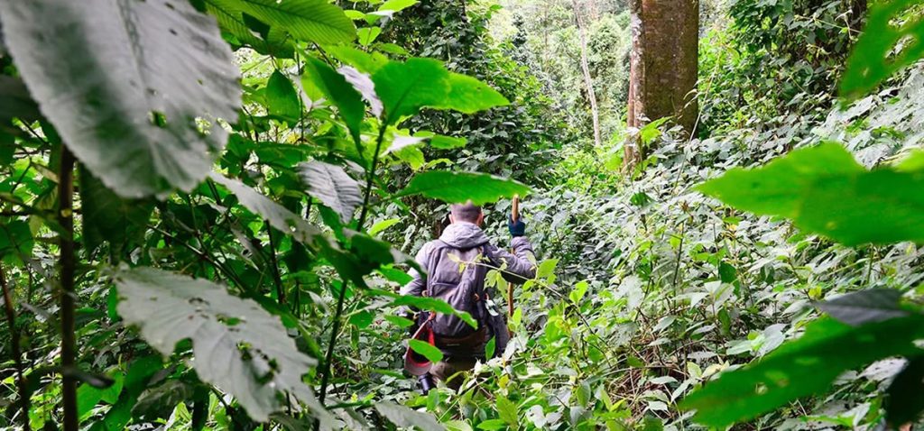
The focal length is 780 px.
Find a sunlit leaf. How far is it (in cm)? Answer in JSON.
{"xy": [463, 187], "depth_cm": 112.0}
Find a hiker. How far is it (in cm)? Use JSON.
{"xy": [464, 291], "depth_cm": 330.4}
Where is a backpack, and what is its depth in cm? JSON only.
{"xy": [457, 287], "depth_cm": 335.7}
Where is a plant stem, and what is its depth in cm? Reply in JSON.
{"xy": [345, 285], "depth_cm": 106.9}
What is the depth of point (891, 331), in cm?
70.9
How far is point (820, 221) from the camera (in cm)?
73.2
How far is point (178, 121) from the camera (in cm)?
79.0
